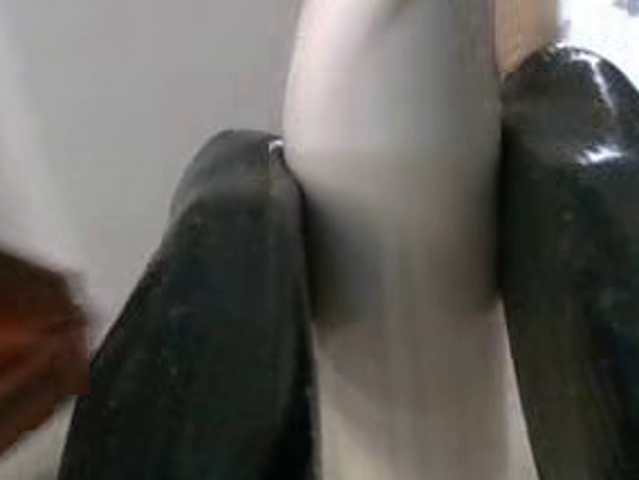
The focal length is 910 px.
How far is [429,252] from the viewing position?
8.5 cm

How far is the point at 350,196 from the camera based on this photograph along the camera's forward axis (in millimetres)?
81

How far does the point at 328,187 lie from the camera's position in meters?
0.082

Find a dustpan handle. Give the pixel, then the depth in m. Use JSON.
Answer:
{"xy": [404, 200], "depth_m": 0.081}

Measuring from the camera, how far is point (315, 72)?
78 mm
